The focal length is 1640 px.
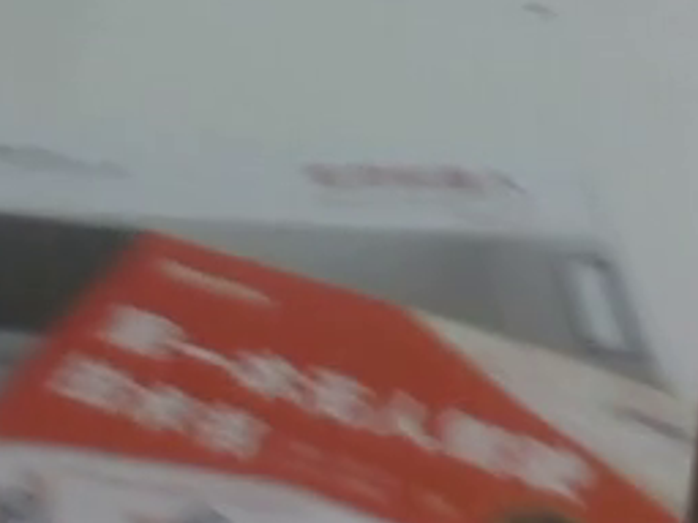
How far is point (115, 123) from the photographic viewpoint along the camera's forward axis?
532 millimetres

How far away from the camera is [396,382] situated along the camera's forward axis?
1.367 ft

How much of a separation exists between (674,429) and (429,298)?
8.3 cm

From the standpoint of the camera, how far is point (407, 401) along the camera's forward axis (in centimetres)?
41.1

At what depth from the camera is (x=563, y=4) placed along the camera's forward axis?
2.132 feet

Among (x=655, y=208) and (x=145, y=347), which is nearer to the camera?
(x=145, y=347)

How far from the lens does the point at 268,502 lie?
0.38m

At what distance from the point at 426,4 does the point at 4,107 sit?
184 mm

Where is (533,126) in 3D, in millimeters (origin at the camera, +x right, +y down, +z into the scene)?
(62, -46, 565)

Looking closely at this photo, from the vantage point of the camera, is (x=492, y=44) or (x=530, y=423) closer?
(x=530, y=423)

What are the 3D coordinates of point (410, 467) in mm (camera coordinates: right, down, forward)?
(14, 48, 392)

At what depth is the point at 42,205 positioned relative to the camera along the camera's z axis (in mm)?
487

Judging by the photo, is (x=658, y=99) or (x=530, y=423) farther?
(x=658, y=99)

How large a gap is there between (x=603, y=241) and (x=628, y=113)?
8.5cm

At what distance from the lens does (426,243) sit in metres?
0.50

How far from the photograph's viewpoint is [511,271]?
490 mm

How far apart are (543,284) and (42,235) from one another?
146mm

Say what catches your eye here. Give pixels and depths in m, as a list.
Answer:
- red-covered book [241,423]: 0.397 m
